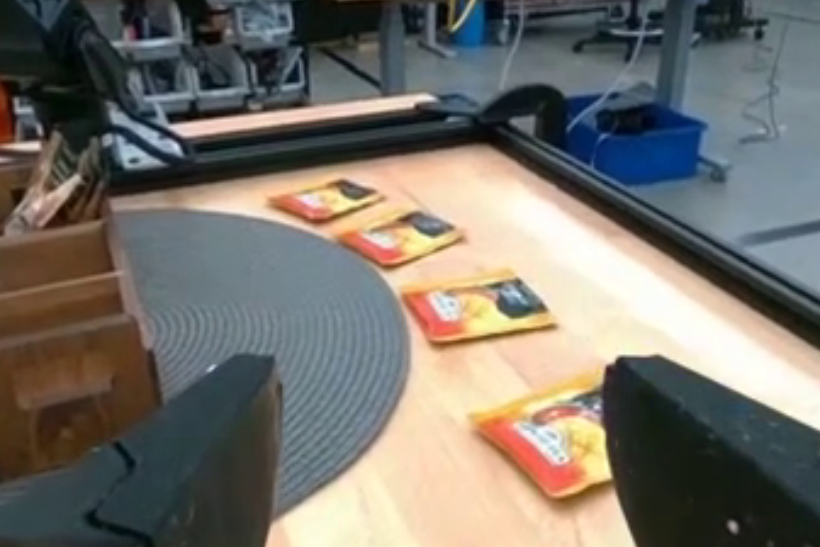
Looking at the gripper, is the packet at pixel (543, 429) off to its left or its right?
right
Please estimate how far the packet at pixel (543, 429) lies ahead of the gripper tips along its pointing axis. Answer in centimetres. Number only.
21.0
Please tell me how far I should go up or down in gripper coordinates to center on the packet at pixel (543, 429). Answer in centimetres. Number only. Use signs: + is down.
15.4
